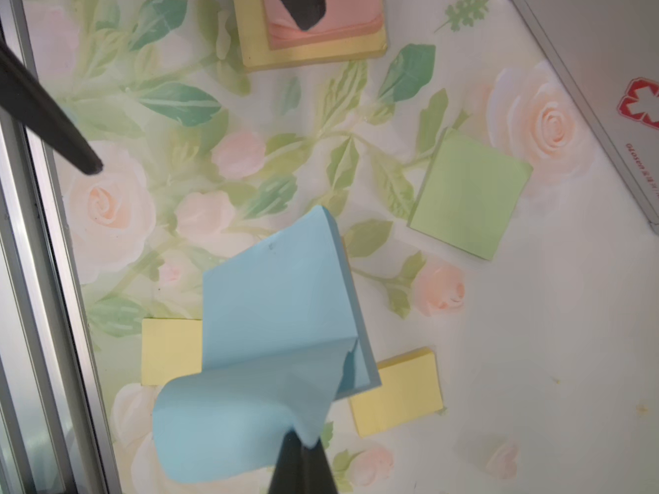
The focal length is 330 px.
Input: Which one is closer up, pixel (x=44, y=169) or pixel (x=626, y=278)?
A: pixel (x=44, y=169)
B: pixel (x=626, y=278)
Output: A
Input: Can you tell how far pixel (x=258, y=25) is from the camera?
A: 36.5 centimetres
B: 22.7 centimetres
C: 58.6 centimetres
D: 14.2 centimetres
Output: B
Input: Find the distance between pixel (x=258, y=25) and pixel (x=643, y=294).
A: 83.3 centimetres
B: 40.5 centimetres
Output: B
Input: Which object lies further away from the lens, pixel (x=643, y=294) or pixel (x=177, y=189)?
A: pixel (x=177, y=189)
B: pixel (x=643, y=294)
Output: B
Input: What distance separates pixel (x=380, y=207) from pixel (x=177, y=189)?
A: 76.5 centimetres
B: 15.9 centimetres
C: 45.3 centimetres
D: 26.9 centimetres
Output: B
Input: does pixel (x=380, y=207) sit further than 10 centimetres away from the lens
A: No
B: Yes
Output: B
Input: Let me know the depth of pixel (x=188, y=250).
A: 12.3 centimetres
B: 24.8 centimetres
Output: B
